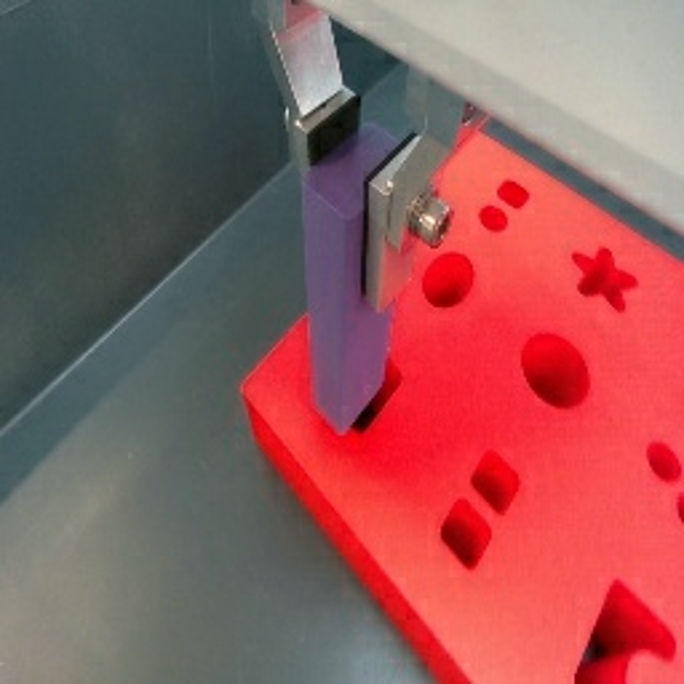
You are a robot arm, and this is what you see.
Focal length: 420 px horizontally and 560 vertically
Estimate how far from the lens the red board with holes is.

199 mm

